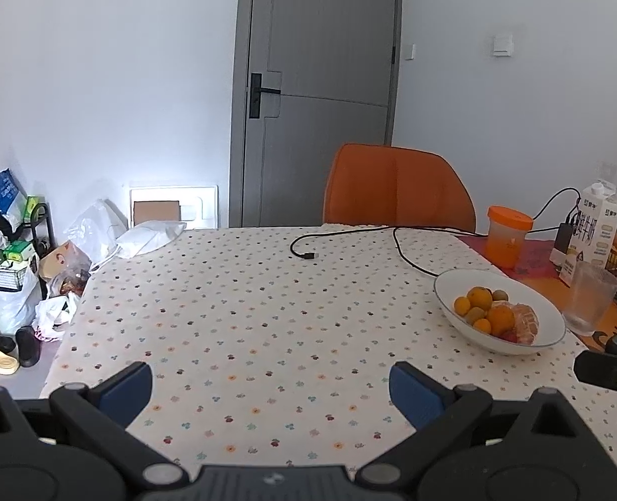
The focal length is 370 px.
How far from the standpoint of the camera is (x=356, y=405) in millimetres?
330

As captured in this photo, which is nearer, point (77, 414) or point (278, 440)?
point (77, 414)

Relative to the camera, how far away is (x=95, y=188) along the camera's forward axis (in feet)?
5.608

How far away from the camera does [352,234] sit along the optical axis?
77.4cm

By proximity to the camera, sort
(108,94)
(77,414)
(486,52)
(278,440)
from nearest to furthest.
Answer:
1. (77,414)
2. (278,440)
3. (486,52)
4. (108,94)

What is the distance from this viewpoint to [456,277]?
21.44 inches

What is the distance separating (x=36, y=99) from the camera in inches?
56.10

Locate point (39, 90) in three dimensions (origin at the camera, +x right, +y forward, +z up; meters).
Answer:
(-1.343, 1.415, 0.860)

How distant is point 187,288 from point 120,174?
1534mm

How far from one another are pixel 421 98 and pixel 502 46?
0.632 metres

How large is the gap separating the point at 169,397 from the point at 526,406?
0.311 m

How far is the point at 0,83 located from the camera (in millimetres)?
1307

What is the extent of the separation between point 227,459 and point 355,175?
2.765ft

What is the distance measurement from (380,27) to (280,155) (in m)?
0.947

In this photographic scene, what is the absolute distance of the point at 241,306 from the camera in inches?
18.61

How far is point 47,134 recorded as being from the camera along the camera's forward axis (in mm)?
1518

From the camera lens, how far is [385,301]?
20.60 inches

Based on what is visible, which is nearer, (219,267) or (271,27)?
(219,267)

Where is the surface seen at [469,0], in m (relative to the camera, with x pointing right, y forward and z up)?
(0.719, 1.236, 1.086)

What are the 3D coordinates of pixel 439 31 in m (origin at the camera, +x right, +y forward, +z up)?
(0.648, 1.484, 1.052)

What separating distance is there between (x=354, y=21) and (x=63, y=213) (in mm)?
1885

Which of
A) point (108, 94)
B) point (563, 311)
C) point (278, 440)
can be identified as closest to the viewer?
point (278, 440)
